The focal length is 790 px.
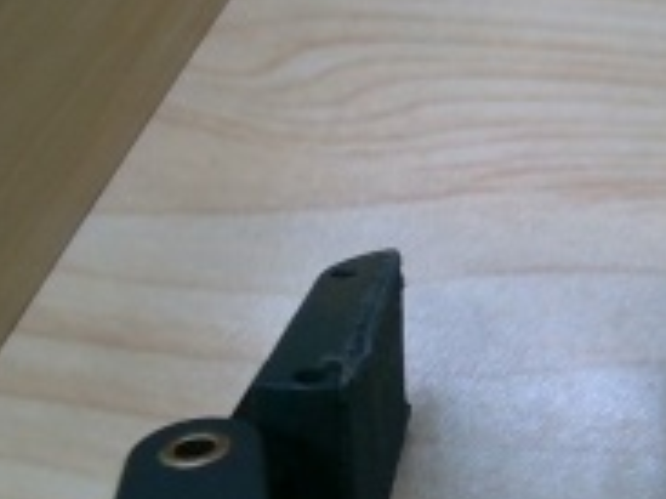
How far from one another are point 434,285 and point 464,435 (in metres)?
0.03

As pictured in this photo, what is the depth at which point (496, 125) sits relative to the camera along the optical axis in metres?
0.14

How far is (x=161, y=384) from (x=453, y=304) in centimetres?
4.4

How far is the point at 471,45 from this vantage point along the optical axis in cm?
14.9

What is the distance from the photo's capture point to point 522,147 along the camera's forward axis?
0.436 ft

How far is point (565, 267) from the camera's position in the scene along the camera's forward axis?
0.12 m

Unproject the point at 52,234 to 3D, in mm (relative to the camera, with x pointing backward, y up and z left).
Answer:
(-136, 2, 43)

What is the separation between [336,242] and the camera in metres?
0.13

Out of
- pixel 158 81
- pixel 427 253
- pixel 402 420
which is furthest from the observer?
pixel 158 81

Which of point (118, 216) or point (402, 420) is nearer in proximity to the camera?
point (402, 420)

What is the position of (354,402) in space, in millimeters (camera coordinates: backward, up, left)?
(-72, -14, -2)

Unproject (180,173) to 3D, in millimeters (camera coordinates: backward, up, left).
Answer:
(-144, 13, 25)

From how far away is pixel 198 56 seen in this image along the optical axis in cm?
15.9

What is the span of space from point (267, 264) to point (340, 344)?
0.05 metres

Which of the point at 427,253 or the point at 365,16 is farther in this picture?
the point at 365,16

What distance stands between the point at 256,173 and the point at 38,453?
5.5 centimetres

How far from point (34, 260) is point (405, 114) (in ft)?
0.21

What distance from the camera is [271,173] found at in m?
0.14

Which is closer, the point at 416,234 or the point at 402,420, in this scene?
the point at 402,420

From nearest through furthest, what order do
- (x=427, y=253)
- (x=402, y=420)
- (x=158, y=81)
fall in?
(x=402, y=420)
(x=427, y=253)
(x=158, y=81)

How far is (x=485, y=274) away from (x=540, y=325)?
0.01m

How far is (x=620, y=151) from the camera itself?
12.9 cm

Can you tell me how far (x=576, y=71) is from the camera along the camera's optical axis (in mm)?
141
